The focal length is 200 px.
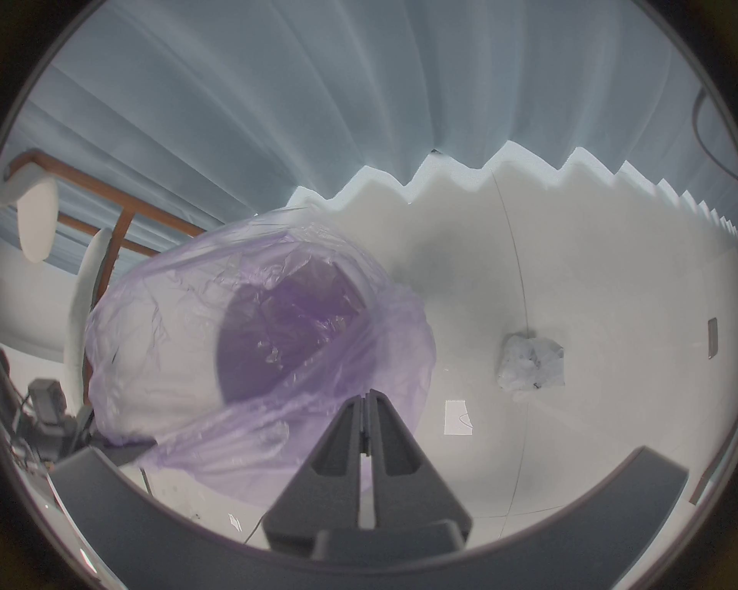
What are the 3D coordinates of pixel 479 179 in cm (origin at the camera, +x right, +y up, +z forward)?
(25.6, 26.8, 37.8)

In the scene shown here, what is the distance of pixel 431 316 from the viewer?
1.187ft

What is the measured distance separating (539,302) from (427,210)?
0.293m

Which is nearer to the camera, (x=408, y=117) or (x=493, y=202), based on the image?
(x=408, y=117)

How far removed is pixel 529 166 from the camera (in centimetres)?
33.4

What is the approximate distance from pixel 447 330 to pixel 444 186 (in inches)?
12.69

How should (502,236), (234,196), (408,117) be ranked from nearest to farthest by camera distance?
(408,117), (502,236), (234,196)

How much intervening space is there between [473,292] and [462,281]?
1.15 inches

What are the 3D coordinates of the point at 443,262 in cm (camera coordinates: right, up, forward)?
(14.8, 6.6, 37.4)

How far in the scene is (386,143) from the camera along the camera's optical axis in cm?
34.0

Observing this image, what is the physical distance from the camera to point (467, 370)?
0.317 meters

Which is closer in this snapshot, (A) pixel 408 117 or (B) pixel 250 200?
(A) pixel 408 117

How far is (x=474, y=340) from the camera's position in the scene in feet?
1.067

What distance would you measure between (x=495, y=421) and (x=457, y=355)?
0.143 metres

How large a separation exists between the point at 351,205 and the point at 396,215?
0.126 metres

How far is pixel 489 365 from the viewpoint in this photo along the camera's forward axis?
30.6 centimetres

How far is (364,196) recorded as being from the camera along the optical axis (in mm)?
470

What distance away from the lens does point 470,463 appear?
269 mm

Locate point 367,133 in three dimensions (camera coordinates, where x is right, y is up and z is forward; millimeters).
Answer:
(-2, 344, 348)

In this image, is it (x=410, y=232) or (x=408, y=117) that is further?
(x=410, y=232)

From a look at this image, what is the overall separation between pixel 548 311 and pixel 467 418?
9.61 inches

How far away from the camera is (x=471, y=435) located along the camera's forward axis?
28.5 cm

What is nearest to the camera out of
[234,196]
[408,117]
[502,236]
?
[408,117]
